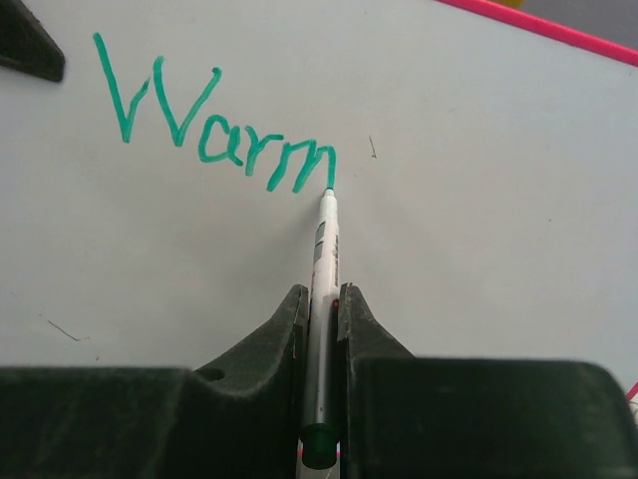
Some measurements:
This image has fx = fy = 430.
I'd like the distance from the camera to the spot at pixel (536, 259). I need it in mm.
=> Around 231 millimeters.
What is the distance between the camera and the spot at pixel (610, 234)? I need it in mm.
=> Around 224 millimeters.
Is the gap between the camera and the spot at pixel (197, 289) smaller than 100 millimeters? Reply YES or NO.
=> NO.
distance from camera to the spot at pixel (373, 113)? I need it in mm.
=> Around 192 millimeters.
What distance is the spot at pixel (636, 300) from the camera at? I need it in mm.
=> Around 246 millimeters.
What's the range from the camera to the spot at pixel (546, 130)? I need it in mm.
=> Around 196 millimeters.
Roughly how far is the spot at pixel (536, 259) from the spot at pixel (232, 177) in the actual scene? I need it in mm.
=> Around 168 millimeters.
